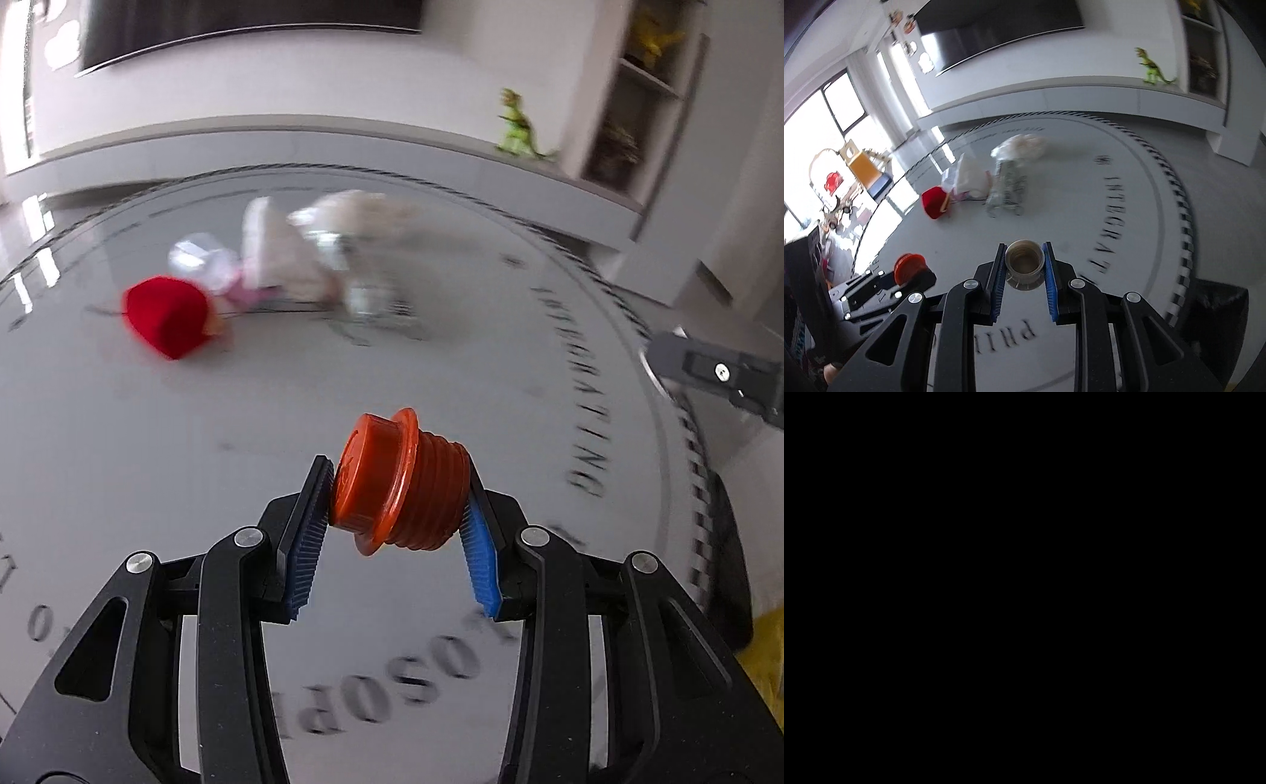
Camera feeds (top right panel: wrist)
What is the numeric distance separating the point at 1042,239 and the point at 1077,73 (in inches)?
55.53

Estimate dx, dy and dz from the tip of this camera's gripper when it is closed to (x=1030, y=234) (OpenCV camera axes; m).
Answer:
(0.007, 0.007, 0.122)

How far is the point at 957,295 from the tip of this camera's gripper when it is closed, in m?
0.070

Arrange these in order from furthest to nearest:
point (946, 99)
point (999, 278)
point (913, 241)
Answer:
1. point (946, 99)
2. point (913, 241)
3. point (999, 278)

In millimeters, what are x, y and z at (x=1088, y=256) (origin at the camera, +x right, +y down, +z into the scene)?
(77, 64, 205)

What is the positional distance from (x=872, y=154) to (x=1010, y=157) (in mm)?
2969

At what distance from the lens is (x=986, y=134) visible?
1.798ft

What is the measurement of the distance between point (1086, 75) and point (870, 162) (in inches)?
103.62

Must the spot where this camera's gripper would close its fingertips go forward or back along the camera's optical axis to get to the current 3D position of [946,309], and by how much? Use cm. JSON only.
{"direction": "back", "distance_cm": 7.2}

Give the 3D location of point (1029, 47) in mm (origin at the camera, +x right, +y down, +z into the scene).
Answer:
(43, -1235, 1083)

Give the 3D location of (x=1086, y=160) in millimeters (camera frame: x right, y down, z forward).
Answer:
(116, -79, 327)

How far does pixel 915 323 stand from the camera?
0.047 metres

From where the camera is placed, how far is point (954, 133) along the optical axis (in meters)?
2.110

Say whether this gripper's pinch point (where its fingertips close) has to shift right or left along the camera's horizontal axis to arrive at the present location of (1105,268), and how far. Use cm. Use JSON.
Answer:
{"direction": "right", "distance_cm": 9.2}

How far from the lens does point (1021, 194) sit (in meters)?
0.312

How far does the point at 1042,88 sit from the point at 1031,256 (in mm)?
1293

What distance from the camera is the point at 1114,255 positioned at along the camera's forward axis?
0.641 feet

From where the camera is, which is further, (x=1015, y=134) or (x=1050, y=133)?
(x=1015, y=134)

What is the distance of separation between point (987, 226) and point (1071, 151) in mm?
225

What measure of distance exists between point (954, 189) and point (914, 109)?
143.77 inches

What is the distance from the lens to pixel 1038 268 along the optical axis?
99 mm

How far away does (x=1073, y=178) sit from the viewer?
304 mm

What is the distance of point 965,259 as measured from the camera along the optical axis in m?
0.249

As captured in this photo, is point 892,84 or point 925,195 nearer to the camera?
point 925,195

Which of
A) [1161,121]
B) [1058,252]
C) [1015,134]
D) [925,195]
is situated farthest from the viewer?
[1161,121]

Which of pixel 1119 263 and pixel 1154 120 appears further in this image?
pixel 1154 120

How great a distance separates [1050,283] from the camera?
0.270 ft
